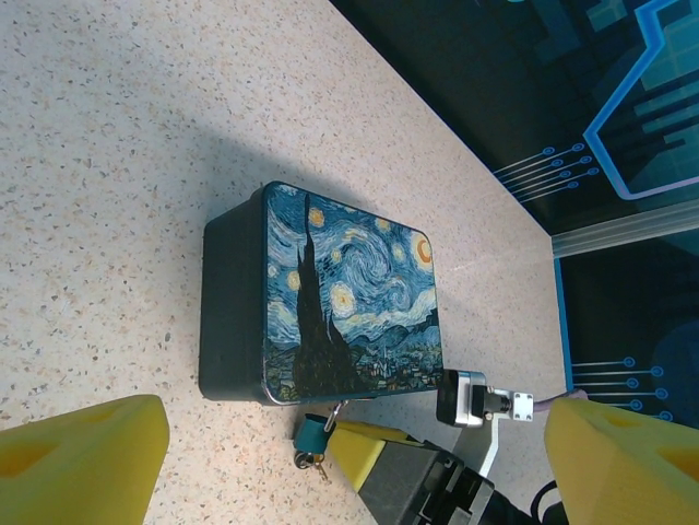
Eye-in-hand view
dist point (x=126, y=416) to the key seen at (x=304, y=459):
25.9 centimeters
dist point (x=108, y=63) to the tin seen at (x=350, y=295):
21.7 centimeters
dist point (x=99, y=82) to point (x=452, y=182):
44.9 centimeters
